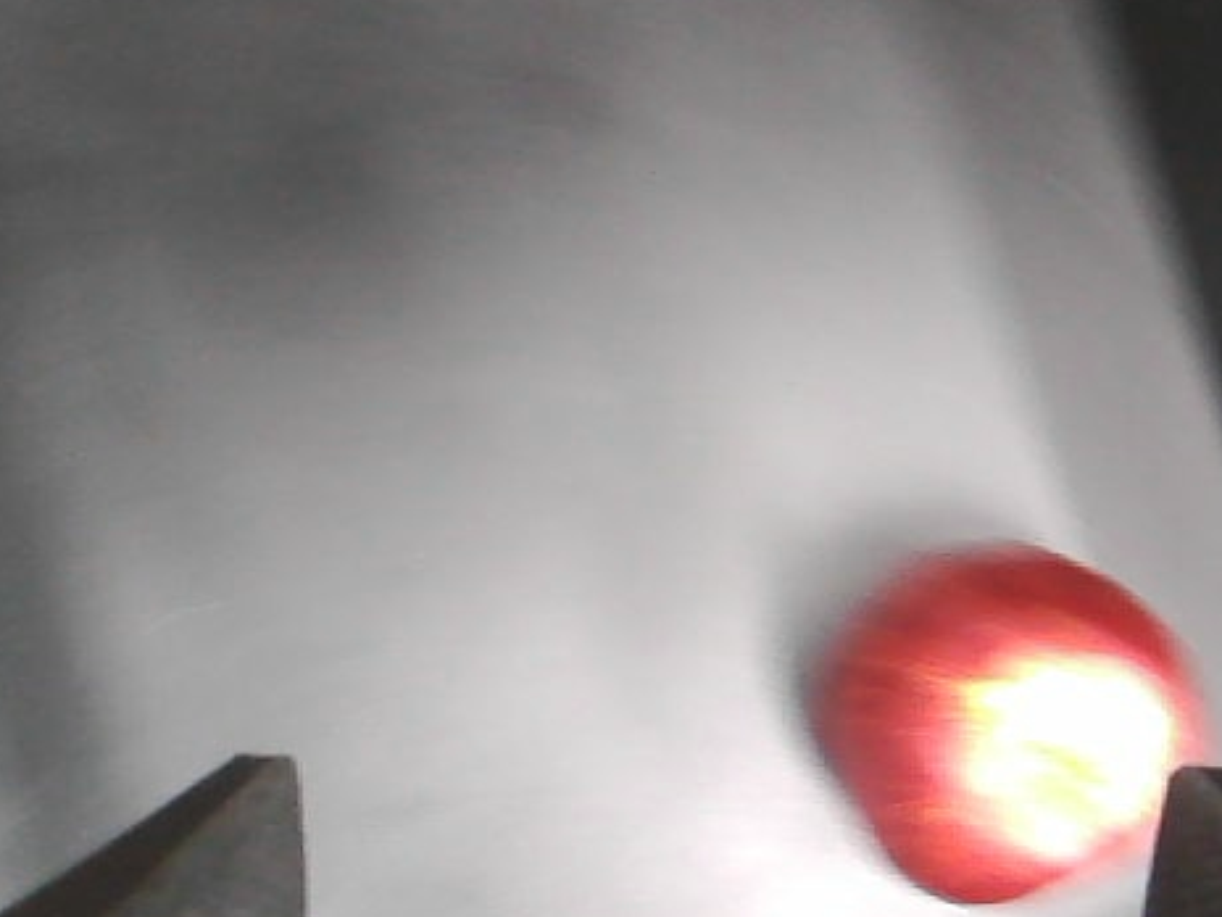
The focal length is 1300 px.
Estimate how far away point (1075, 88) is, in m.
0.320
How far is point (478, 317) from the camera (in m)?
0.313
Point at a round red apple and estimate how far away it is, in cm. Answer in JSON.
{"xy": [1007, 704], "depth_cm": 23.9}
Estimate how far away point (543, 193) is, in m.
0.314
